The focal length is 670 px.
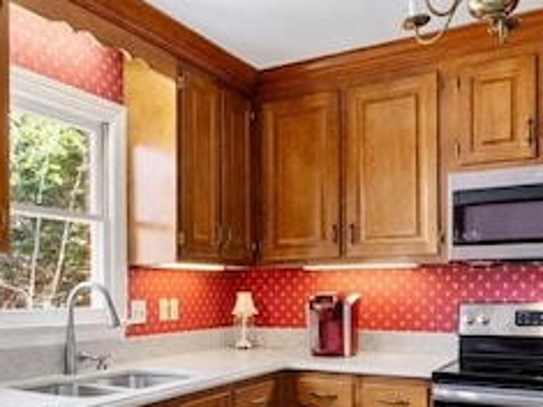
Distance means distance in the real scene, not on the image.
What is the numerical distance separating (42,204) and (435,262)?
184 cm

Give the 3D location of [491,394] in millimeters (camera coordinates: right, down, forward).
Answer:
(860, 769, 2711)

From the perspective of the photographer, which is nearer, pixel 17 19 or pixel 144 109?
pixel 17 19

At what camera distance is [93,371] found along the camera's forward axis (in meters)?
2.68

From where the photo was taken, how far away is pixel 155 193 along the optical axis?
3.16 m

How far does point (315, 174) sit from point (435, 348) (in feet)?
3.52

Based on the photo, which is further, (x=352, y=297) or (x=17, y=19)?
(x=352, y=297)

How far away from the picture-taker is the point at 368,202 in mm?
3428

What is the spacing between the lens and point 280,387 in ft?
10.1

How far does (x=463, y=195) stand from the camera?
3.18 metres

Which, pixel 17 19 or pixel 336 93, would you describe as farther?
pixel 336 93

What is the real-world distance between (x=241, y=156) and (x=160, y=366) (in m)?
1.26

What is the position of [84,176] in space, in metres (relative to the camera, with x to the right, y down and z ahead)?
(-0.88, -0.11, 3.09)

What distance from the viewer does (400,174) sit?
338 cm

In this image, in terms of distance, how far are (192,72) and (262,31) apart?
369 mm

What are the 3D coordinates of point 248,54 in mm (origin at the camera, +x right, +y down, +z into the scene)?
(-138, -723, 3538)

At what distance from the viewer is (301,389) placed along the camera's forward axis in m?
3.09

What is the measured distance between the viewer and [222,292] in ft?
12.8

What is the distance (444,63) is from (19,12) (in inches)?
74.7

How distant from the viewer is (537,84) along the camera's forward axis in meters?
3.17

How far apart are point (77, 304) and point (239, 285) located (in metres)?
1.28
